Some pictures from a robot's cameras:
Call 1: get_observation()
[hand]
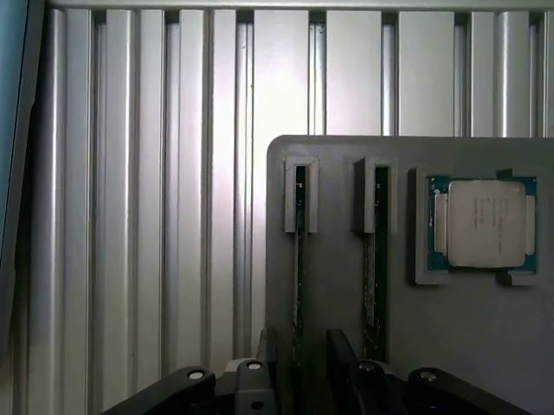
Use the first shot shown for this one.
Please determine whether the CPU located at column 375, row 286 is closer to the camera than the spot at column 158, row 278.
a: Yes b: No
a: Yes
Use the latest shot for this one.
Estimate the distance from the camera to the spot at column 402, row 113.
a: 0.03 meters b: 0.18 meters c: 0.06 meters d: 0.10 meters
b: 0.18 meters
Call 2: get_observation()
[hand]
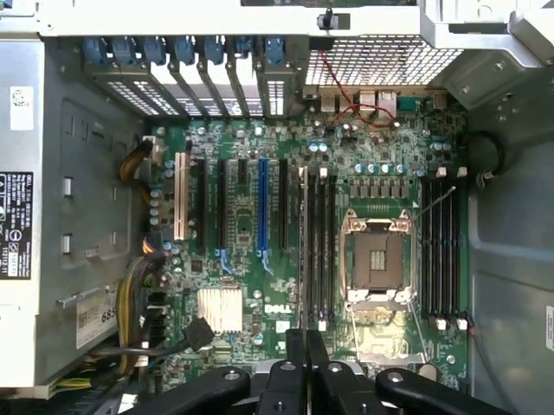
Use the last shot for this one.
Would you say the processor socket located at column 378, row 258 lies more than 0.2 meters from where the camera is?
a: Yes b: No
a: Yes
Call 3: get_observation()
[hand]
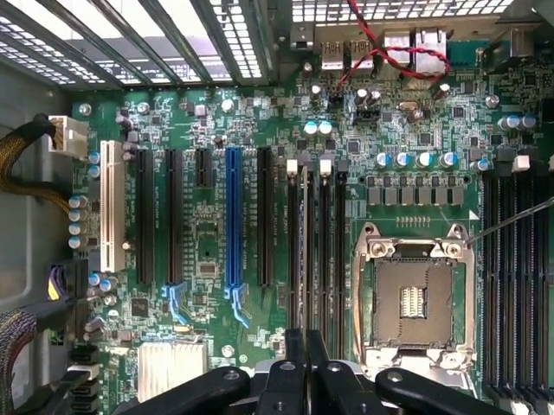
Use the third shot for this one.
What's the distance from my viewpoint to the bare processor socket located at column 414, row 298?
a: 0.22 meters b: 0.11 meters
a: 0.22 meters
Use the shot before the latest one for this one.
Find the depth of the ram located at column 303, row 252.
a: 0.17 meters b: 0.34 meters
b: 0.34 meters
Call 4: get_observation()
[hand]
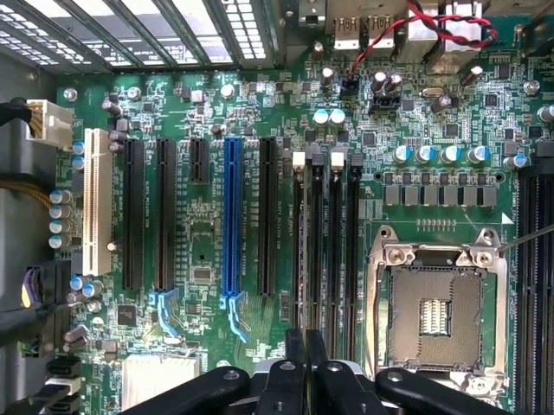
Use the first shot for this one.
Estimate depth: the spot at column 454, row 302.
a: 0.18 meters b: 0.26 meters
a: 0.18 meters
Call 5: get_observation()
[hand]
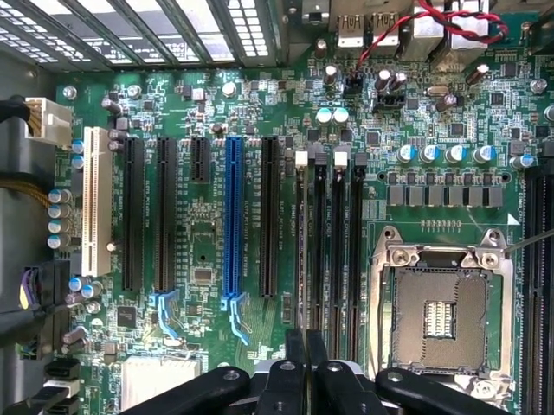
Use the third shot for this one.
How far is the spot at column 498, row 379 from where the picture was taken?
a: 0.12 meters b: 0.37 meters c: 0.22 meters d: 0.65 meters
c: 0.22 meters
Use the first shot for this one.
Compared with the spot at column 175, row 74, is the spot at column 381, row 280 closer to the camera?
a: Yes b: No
a: Yes
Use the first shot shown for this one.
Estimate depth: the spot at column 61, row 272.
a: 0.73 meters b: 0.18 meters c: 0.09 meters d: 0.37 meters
b: 0.18 meters
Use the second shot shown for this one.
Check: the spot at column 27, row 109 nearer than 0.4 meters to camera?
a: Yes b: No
a: Yes
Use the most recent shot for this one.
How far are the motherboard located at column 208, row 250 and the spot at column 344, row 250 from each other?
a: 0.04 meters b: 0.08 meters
b: 0.08 meters
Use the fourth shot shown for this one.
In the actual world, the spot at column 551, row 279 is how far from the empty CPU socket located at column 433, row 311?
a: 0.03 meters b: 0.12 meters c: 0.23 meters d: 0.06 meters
d: 0.06 meters
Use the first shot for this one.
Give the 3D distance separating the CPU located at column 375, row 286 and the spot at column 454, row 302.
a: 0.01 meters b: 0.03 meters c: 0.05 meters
c: 0.05 meters
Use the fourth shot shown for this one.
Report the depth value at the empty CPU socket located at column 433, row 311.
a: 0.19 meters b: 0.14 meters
a: 0.19 meters
